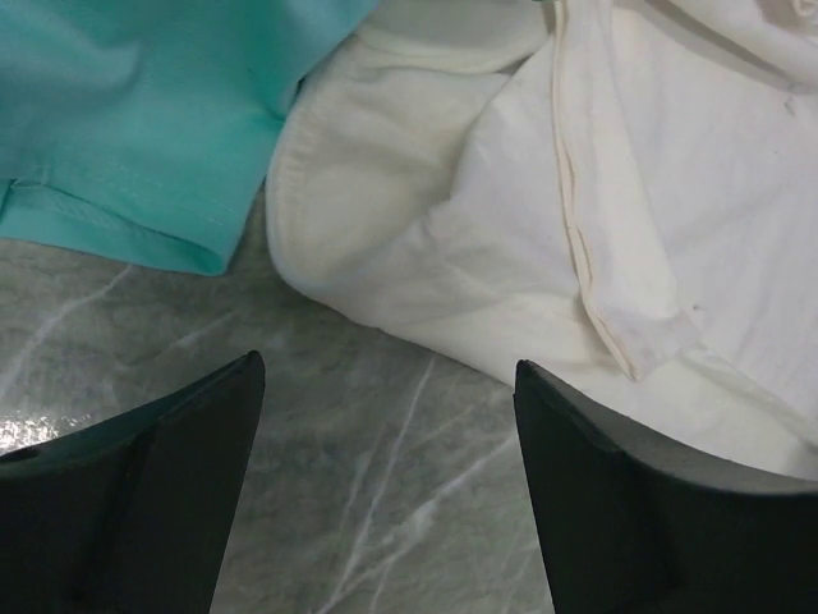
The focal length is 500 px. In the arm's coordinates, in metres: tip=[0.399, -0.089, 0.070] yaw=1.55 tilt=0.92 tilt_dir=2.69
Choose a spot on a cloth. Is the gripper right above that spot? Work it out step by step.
Cloth: pixel (143, 109)
Spot straight below the gripper: (322, 344)
Error right in the image ≈ -0.063 m
Error up in the image ≈ 0.079 m
Image right, in the arm's axes = (cos(yaw), sin(yaw)) = (cos(1.55), sin(1.55)) = (0.021, 1.000)
Image up, in the arm's axes = (-sin(yaw), cos(yaw)) = (-1.000, 0.021)
Move = error right × image right + error up × image up = -0.063 × (0.021, 1.000) + 0.079 × (-1.000, 0.021) = (-0.080, -0.061) m
Goal = tip + move = (0.399, -0.089) + (-0.080, -0.061) = (0.319, -0.150) m
Length of the move = √((-0.080)² + (-0.061)²) = 0.101 m
Lined up (within 0.02 m)? 0.101 ≥ 0.02, so no
